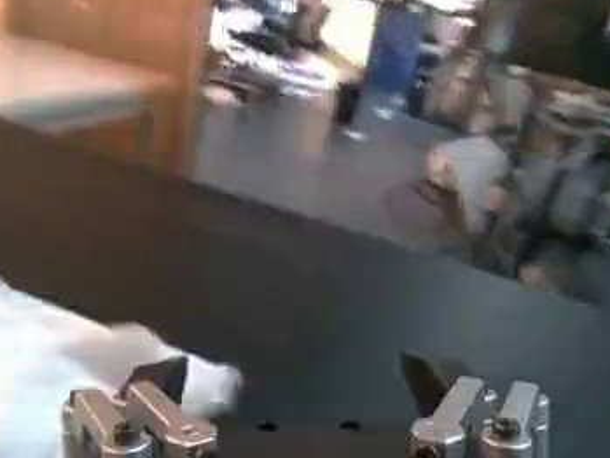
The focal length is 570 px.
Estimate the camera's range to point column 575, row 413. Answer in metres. Roughly 0.394 metres.
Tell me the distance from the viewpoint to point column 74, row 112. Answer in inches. 37.6 inches from the camera.
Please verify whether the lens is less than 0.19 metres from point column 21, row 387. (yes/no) No
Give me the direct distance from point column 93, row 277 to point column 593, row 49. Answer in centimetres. It comes to 205.9 centimetres.
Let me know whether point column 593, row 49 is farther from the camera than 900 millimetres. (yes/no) Yes
